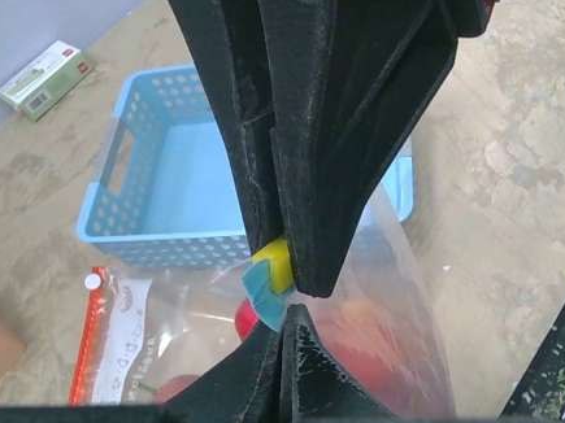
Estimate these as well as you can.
Point [274, 388] and point [118, 148]: which of them is farther from the lens?
Options: point [118, 148] | point [274, 388]
point [118, 148]
In this picture, how far from the camera is point [476, 53]?
Options: 56.6 cm | 17.3 cm | 31.3 cm
56.6 cm
Point [521, 105] — depth?
Options: 88.0 cm | 29.9 cm | 17.4 cm | 51.3 cm
51.3 cm
